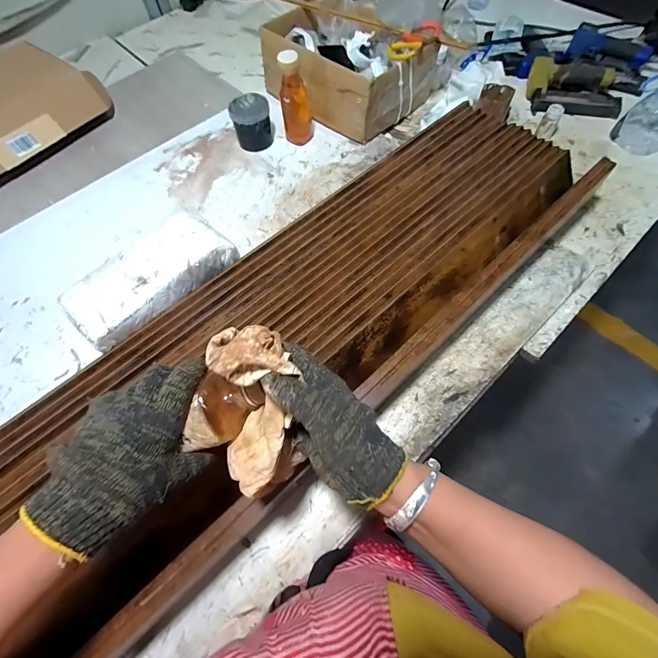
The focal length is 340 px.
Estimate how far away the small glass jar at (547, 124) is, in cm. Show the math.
Opposite edges: (558, 104), (542, 139)
Real size ≈ 8.0 cm
Apparent size = √((558 - 542)² + (139 - 104)²) = 38 px
Distance from the camera = focal length × real size / apparent size = 340 × 8.0 / 38 = 71.6 cm
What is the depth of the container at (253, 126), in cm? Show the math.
Opposite edges: (250, 92), (250, 152)
Real size ≈ 12.5 cm
Apparent size = 152 - 92 = 60 px
Distance from the camera = focal length × real size / apparent size = 340 × 12.5 / 60 = 70.8 cm
